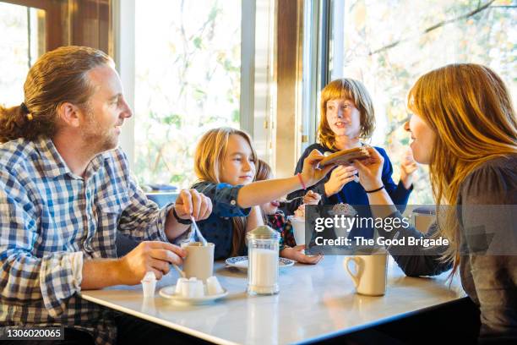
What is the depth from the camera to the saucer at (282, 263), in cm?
165.8
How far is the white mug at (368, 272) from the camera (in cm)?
138.0
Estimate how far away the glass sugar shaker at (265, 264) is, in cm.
136.6
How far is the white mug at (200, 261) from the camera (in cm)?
143.4
